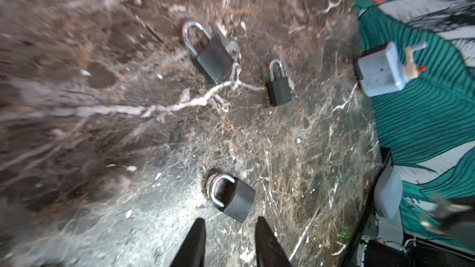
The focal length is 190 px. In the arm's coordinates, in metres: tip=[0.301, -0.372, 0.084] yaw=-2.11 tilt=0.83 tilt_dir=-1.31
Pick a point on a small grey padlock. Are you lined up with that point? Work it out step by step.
Small grey padlock: pixel (239, 196)
Where the gripper would land if lowered straight down: (173, 196)
Gap right in the picture ≈ 0.059 m
Gap up in the picture ≈ -0.007 m
Picture right, in the arm's axes = (cos(yaw), sin(yaw)) = (cos(-2.11), sin(-2.11)) = (-0.513, -0.858)
Picture up, in the arm's axes = (-sin(yaw), cos(yaw)) = (0.858, -0.513)
Move = gap right · picture right + gap up · picture up = 0.059 · (-0.513, -0.858) + (-0.007) · (0.858, -0.513) = (-0.036, -0.047) m
New position = tip + move = (0.301, -0.372) + (-0.036, -0.047) = (0.265, -0.419) m
Length of the move = √((-0.036)² + (-0.047)²) = 0.059 m
Lined up (within 0.02 m)? 0.059 ≥ 0.02, so no
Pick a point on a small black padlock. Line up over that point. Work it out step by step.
Small black padlock: pixel (214, 61)
Where the gripper would land if lowered straight down: (173, 196)
Gap right in the picture ≈ 0.027 m
Gap up in the picture ≈ 0.106 m
Picture right, in the arm's axes = (cos(yaw), sin(yaw)) = (cos(-2.11), sin(-2.11)) = (-0.513, -0.858)
Picture up, in the arm's axes = (-sin(yaw), cos(yaw)) = (0.858, -0.513)
Move = gap right · picture right + gap up · picture up = 0.027 · (-0.513, -0.858) + 0.106 · (0.858, -0.513) = (0.077, -0.078) m
New position = tip + move = (0.301, -0.372) + (0.077, -0.078) = (0.378, -0.450) m
Length of the move = √(0.077² + (-0.078)²) = 0.110 m
Lined up before moving (within 0.02 m)? 0.110 ≥ 0.02, so no
